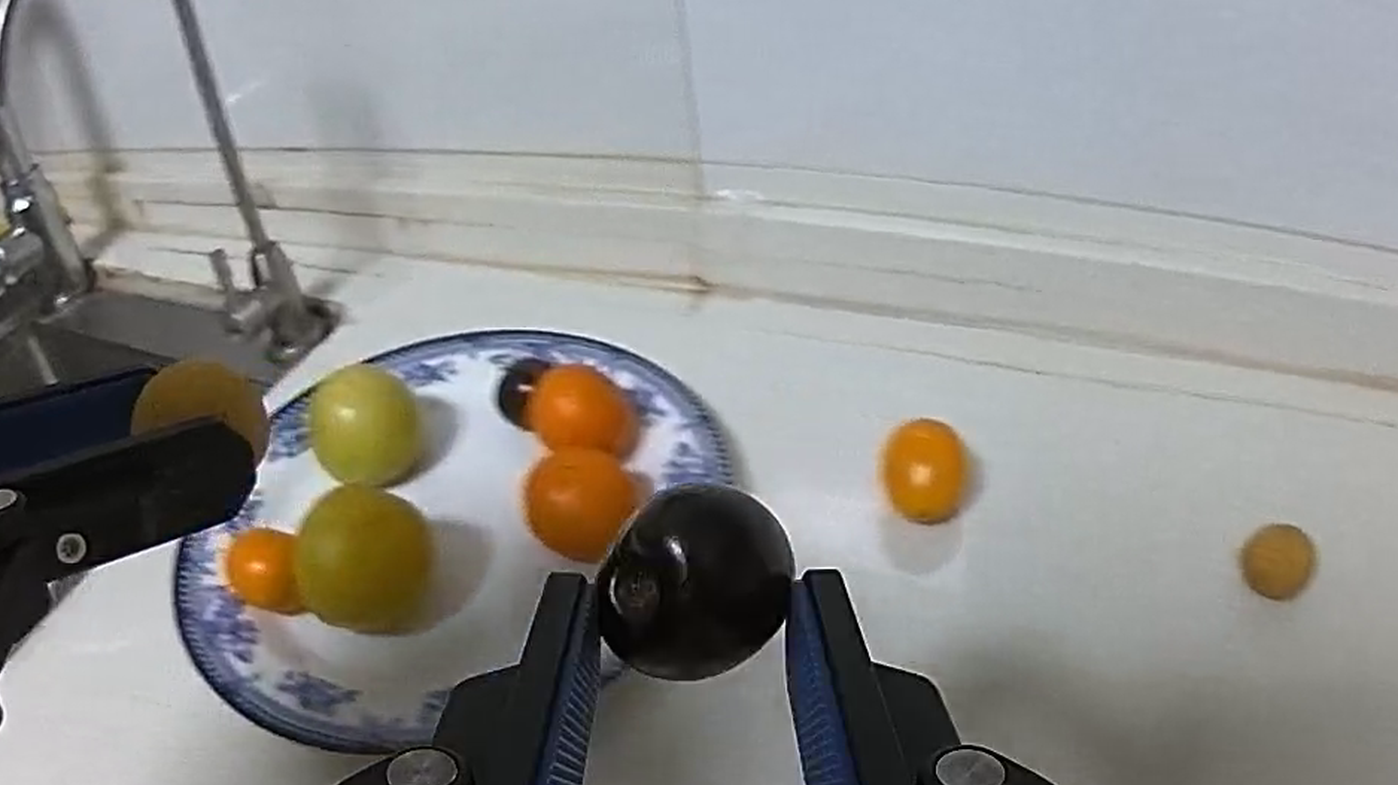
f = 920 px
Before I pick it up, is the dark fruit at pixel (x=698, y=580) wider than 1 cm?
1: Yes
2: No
1
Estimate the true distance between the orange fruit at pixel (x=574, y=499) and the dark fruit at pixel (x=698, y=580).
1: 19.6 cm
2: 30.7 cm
1
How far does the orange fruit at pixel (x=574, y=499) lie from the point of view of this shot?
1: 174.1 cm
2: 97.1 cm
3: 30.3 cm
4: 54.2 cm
3
